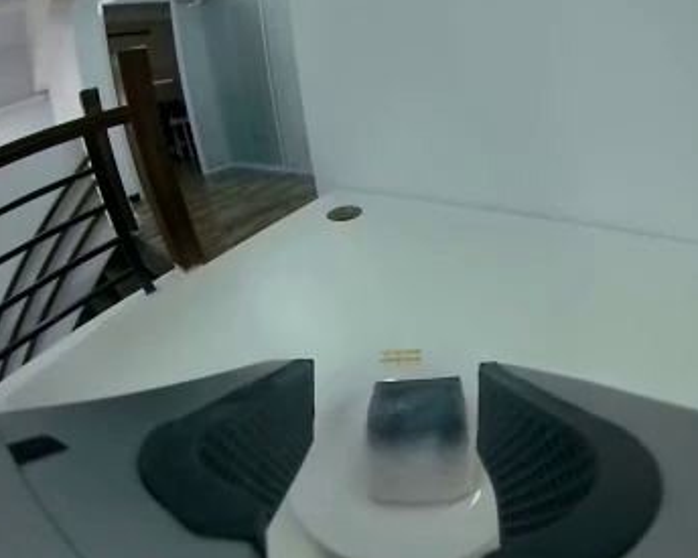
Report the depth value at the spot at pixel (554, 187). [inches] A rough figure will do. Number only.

15

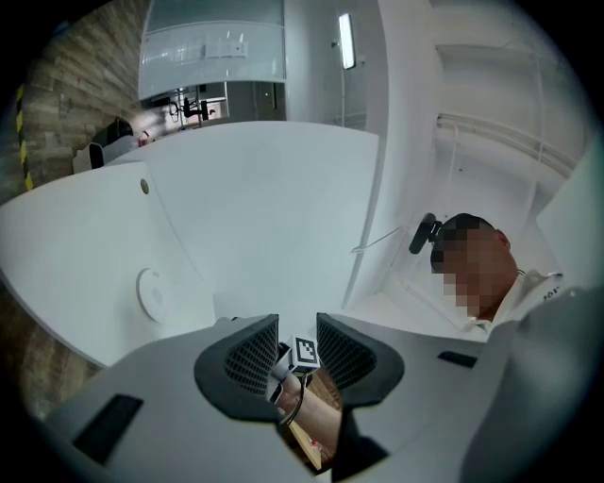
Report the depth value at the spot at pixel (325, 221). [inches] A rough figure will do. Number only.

40

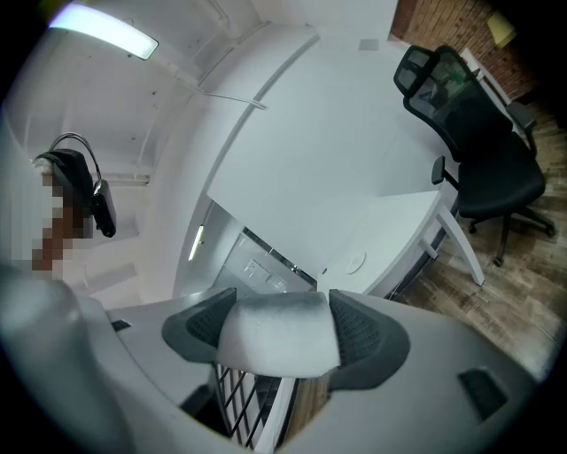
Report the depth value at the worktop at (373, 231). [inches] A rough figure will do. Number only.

28

